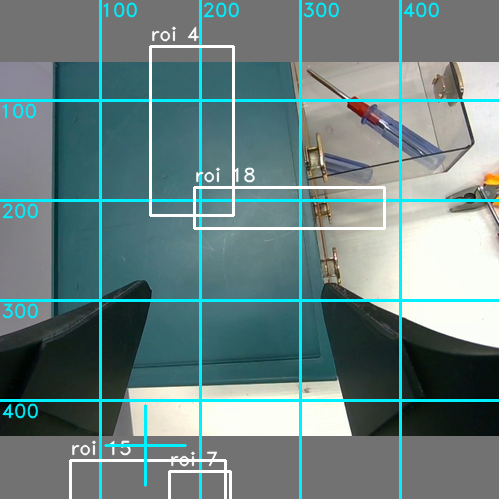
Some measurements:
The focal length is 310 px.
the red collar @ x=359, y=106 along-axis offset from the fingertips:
26cm.
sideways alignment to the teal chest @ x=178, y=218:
Left by 5cm.
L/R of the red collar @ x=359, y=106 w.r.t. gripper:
Right.
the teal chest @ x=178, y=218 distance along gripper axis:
9cm.
